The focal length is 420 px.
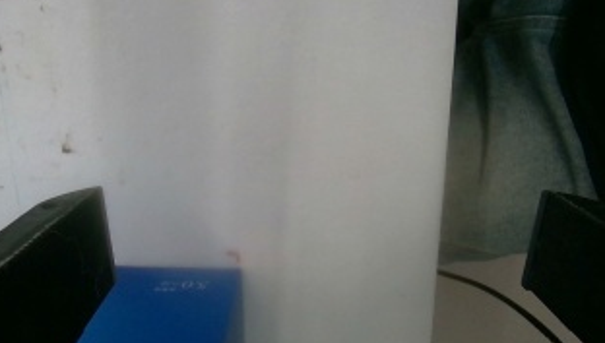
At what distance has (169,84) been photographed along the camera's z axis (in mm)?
273

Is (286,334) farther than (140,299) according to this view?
Yes

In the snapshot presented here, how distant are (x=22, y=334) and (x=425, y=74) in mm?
262

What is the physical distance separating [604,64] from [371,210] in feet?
0.725

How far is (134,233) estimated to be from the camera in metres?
0.291

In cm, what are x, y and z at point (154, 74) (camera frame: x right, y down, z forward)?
(-9.7, -6.3, 27.1)

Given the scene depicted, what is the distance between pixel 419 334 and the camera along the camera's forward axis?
1.033 ft

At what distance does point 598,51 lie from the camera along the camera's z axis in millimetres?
345

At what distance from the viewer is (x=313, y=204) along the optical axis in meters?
0.292

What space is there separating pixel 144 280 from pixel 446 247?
0.271m

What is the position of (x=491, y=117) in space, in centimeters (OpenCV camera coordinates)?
(16.9, -4.9, 39.1)

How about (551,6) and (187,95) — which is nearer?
(187,95)

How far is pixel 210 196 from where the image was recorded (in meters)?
0.288

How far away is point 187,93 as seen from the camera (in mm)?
274

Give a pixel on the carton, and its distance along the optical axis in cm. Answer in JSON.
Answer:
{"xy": [146, 342], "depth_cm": 21.1}

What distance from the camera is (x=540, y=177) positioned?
0.375 m

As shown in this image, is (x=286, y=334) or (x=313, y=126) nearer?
(x=313, y=126)

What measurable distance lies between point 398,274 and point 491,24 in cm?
26.0
